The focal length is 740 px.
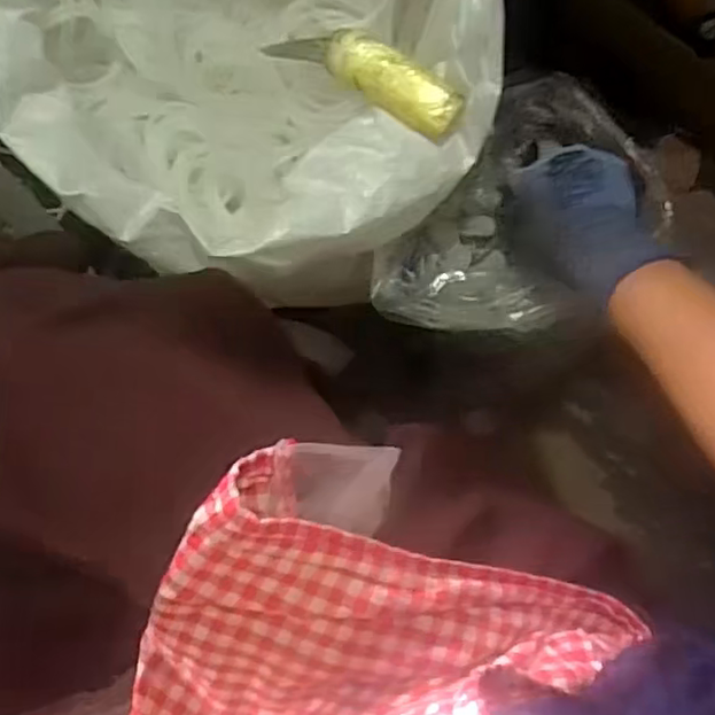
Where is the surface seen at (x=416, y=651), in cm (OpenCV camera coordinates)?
(3.0, 15.2, 38.1)

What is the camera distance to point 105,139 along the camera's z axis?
537 millimetres

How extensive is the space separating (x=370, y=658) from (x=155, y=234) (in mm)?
314

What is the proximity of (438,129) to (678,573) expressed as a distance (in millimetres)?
573

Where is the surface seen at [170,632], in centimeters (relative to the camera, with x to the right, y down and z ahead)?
(-9.5, 13.9, 37.2)

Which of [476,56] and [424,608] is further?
[476,56]

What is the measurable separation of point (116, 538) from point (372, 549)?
0.417 ft

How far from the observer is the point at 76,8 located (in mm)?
528

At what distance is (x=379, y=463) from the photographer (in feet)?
1.32

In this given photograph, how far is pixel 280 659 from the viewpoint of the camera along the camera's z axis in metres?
0.38

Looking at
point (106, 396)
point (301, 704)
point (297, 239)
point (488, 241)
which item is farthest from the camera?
point (488, 241)

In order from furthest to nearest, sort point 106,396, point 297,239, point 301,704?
1. point 297,239
2. point 301,704
3. point 106,396

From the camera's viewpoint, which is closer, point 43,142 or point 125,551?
point 125,551

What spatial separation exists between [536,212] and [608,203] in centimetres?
5.2

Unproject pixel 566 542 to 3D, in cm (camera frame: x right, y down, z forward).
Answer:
(13.2, 11.7, 46.8)

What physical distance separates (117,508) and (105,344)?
0.267 feet

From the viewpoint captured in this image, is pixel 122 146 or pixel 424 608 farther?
pixel 122 146

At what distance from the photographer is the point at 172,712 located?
407 mm

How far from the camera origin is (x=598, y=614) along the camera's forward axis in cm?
42.8

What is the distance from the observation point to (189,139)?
1.771 feet

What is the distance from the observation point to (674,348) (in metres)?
0.42

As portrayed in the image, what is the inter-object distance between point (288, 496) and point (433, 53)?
0.35m

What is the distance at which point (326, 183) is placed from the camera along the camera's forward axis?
503 mm
